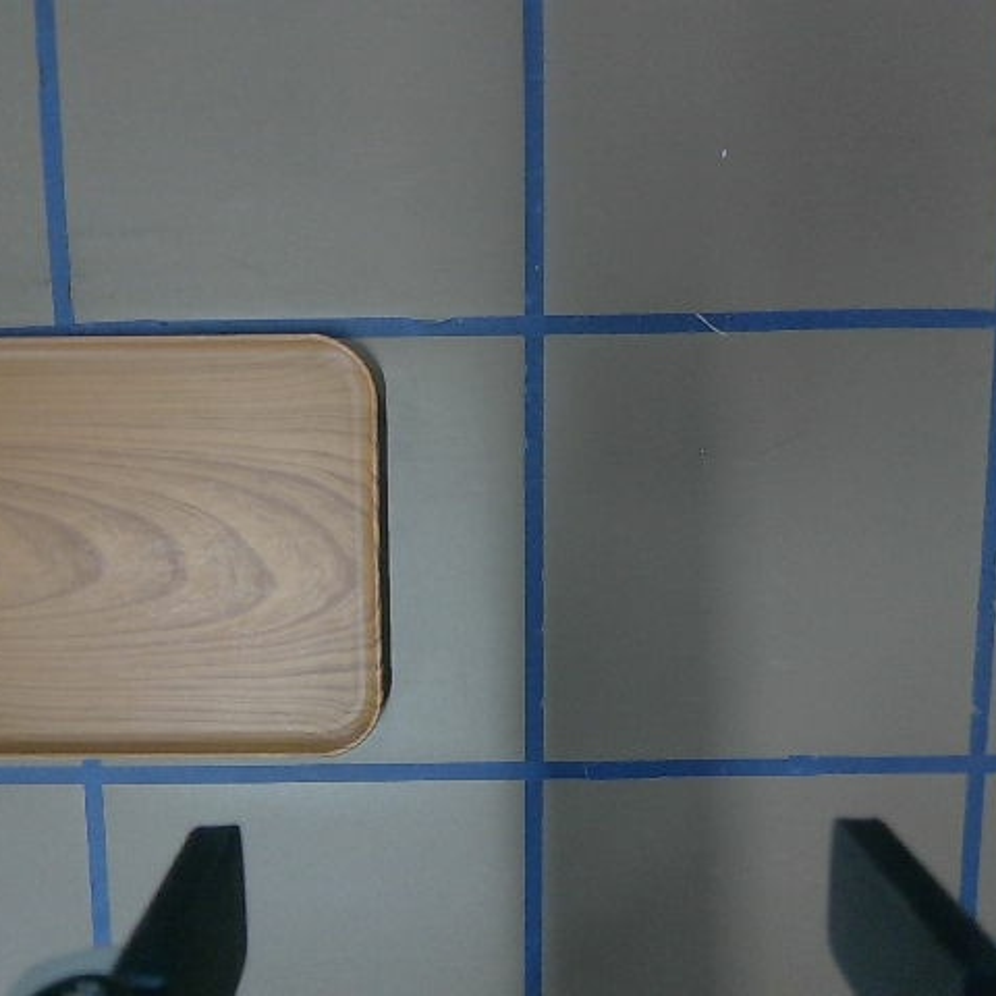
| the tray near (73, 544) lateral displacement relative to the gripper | left 9 inches |
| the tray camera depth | 20 inches |
